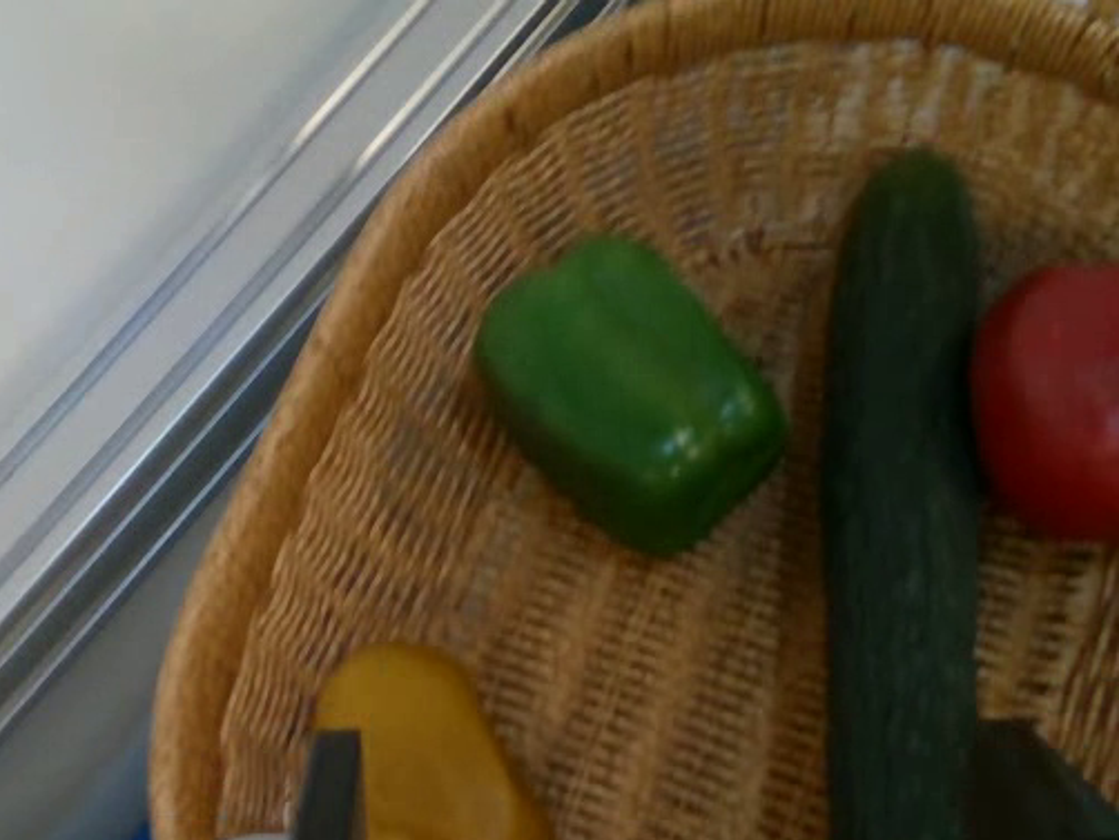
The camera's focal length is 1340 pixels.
(1) distance camera the cucumber
a. 632 millimeters
b. 182 millimeters
c. 339 millimeters
d. 97 millimeters
Solution: c. 339 millimeters
(2) Can you tell me whether the basket or the yellow-brown vegetable is closer to the camera?
a. the basket
b. the yellow-brown vegetable
Solution: b. the yellow-brown vegetable
(3) Grasp planning: width of the green pepper?
a. 42 millimeters
b. 89 millimeters
c. 61 millimeters
Solution: b. 89 millimeters
(4) Tell me the distance between the camera and the green pepper.
a. 361 millimeters
b. 50 millimeters
c. 97 millimeters
d. 187 millimeters
Solution: a. 361 millimeters
